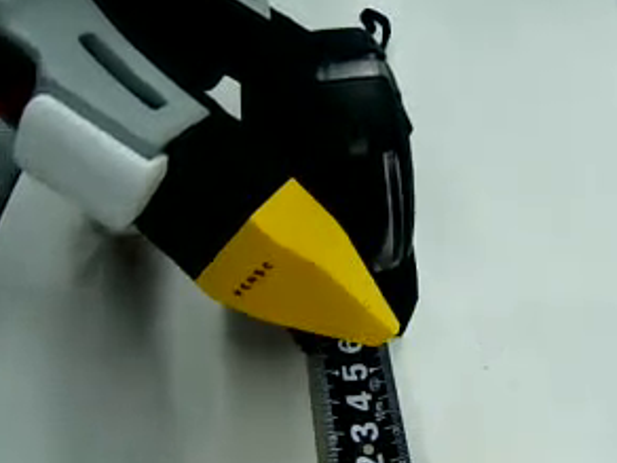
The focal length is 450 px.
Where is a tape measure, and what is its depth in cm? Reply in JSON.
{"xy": [356, 404], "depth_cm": 12.7}
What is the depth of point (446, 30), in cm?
29.0
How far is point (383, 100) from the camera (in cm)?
10.5
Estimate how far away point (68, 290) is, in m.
0.170
